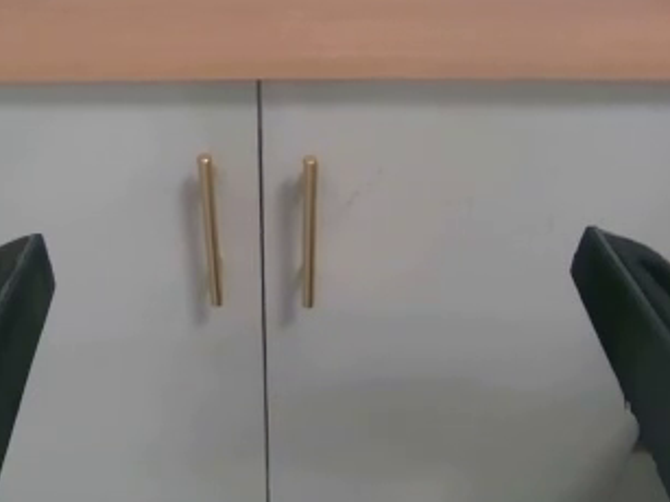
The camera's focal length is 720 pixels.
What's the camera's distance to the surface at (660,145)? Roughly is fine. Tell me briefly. Looking through the camera, the surface at (660,145) is about 22 inches away.
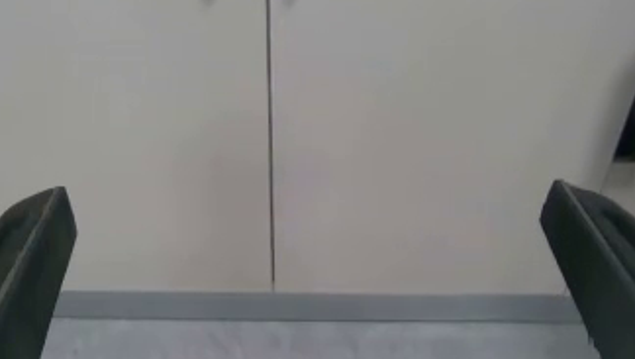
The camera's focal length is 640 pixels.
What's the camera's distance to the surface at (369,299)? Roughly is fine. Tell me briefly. Looking through the camera, the surface at (369,299) is about 37 inches away.
